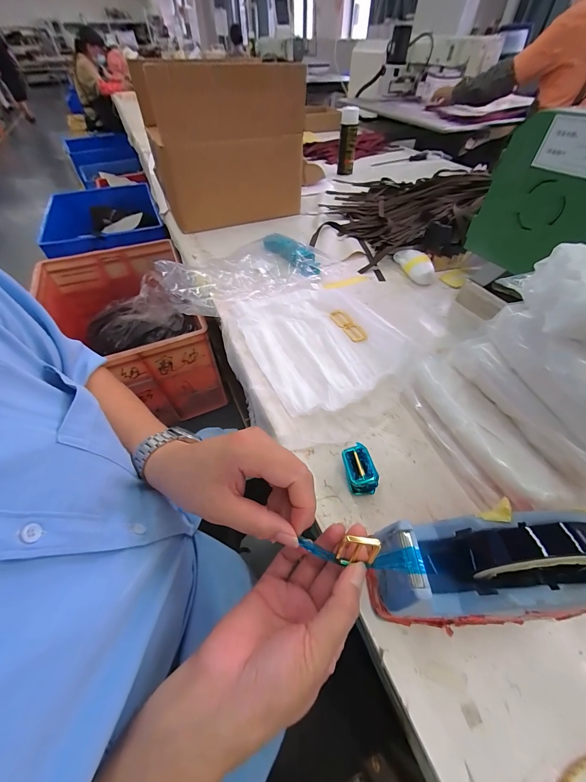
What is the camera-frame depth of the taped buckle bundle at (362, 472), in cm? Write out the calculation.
Edges: (355, 443), (372, 494)
Real span across the line of sight: about 6.4 cm
Span in pixels = sqrt((372 - 355)^2 + (494 - 443)^2) = 54 px
Focal length: about 290 px
Distance = focal length * real span / span in pixels = 290 * 6.4 / 54 = 34.4 cm
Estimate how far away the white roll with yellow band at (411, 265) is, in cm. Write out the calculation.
Edges: (403, 250), (431, 284)
Real span across the line of sight: about 10.1 cm
Span in pixels = sqrt((431 - 403)^2 + (284 - 250)^2) = 44 px
Distance = focal length * real span / span in pixels = 290 * 10.1 / 44 = 66.6 cm
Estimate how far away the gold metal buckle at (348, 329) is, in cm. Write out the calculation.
Edges: (334, 311), (363, 341)
Real span across the line of sight: about 8.1 cm
Span in pixels = sqrt((363 - 334)^2 + (341 - 311)^2) = 42 px
Distance = focal length * real span / span in pixels = 290 * 8.1 / 42 = 55.9 cm
